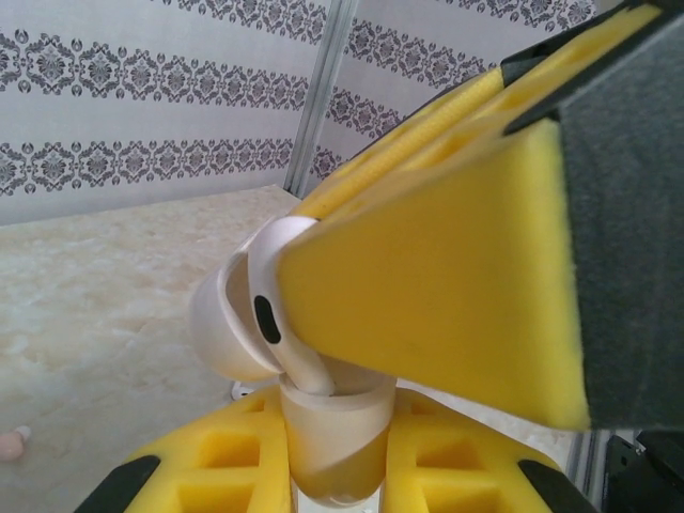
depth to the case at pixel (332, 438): 0.068 meters
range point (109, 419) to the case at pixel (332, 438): 0.370 meters
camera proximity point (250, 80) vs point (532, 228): point (532, 228)
